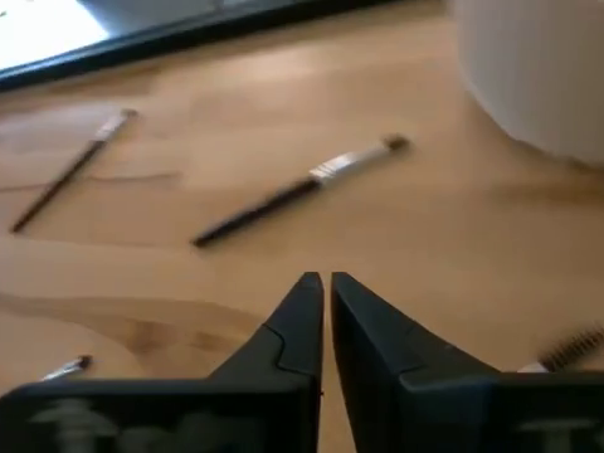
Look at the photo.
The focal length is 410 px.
Ignoring left-right and up-down, how far ahead of the fingers along the tool axis is the dark-handled brush @ (x=296, y=195)? Report lengths in inches. Leave out the unit.
4.6
How far left/right must the TCP travel to sit in line with the dark-handled brush @ (x=296, y=195)? Report lengths in inches. Leave out the unit. Count right as positive.
-0.4
